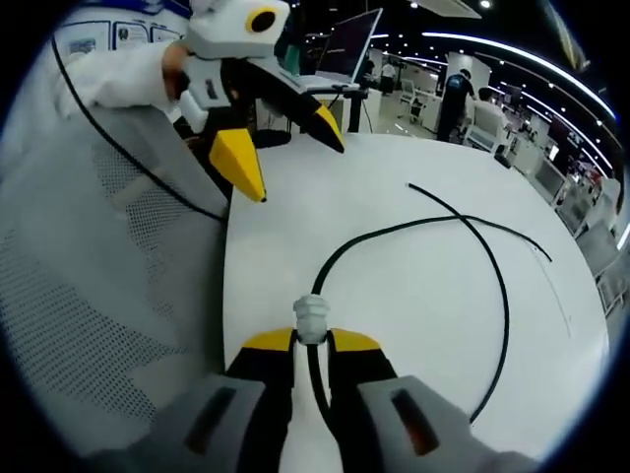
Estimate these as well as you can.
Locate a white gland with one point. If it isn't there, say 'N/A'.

(312, 317)

